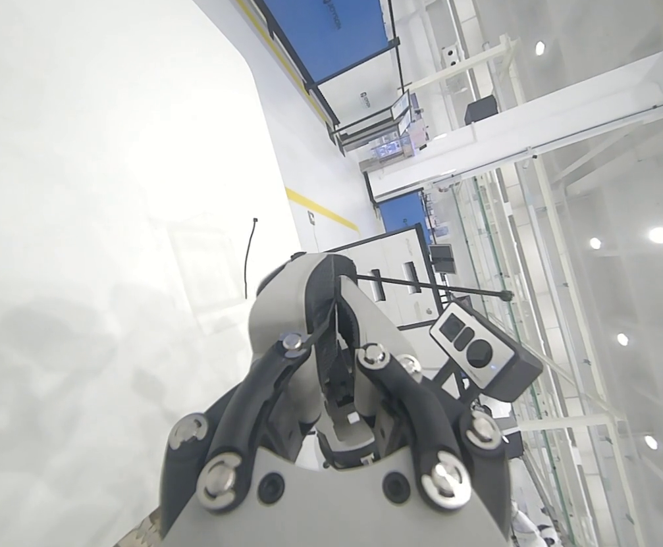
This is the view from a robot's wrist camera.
(1) Estimate the true distance between the surface at 406,20 and the surface at 341,118.
Solution: About 2.01 m
(2) Measure the straight-line distance from the surface at 622,542 to the surface at 241,114.
Solution: About 6.38 m
(3) Work out how far the surface at 238,149 is from the camera's viewpoint.
Solution: About 0.44 m
(4) Of the two, the surface at 341,118 and the surface at 258,40, which one is farther back?
Solution: The surface at 341,118
(5) In terms of distance from the camera, does the surface at 151,254 exceed the surface at 241,114?
Solution: No
